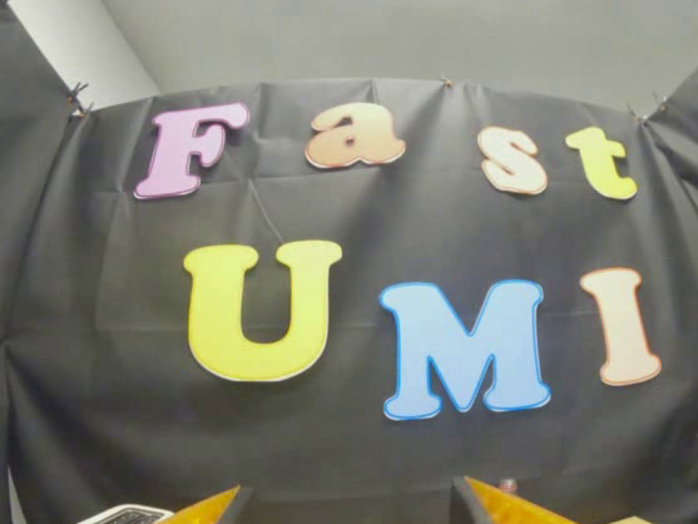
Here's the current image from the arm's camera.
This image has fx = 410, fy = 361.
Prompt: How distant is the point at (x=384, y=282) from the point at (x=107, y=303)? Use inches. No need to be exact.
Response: They're about 26 inches apart.

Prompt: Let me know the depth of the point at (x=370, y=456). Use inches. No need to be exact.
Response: About 28 inches from the camera.

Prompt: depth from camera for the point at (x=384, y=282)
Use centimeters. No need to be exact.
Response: Roughly 87 centimeters.

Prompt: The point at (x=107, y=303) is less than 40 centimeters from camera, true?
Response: No

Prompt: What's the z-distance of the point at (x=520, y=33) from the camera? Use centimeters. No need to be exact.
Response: About 211 centimeters.

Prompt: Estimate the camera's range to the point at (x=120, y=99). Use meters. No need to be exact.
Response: I'd say 2.24 meters.

